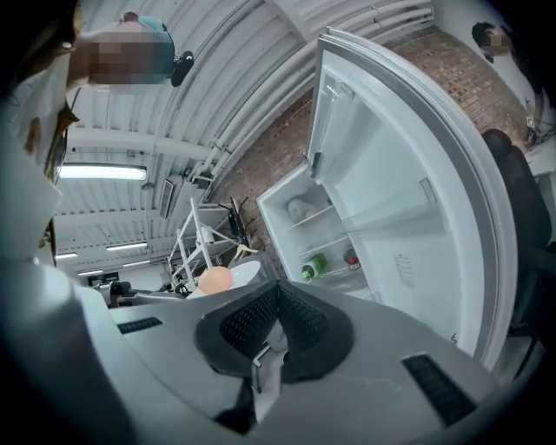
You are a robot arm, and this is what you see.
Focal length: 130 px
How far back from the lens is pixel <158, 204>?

228.3 cm

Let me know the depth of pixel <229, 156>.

161.1 cm

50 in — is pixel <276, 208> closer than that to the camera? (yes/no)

yes

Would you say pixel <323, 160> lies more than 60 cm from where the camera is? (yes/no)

no

